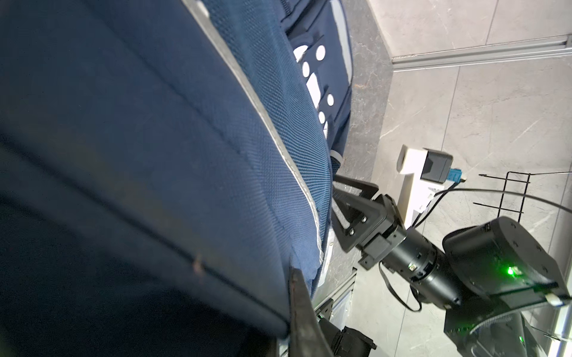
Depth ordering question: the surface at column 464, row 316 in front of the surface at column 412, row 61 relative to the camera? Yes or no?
yes
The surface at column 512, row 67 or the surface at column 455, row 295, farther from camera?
the surface at column 512, row 67
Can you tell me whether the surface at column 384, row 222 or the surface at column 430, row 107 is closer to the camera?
the surface at column 384, row 222
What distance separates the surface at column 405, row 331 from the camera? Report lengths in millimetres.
671 mm
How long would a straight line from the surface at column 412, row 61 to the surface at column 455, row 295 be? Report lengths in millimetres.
695 mm
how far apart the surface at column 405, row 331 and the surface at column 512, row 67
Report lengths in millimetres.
814 mm
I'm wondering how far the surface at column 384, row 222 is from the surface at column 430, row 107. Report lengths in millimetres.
628 mm
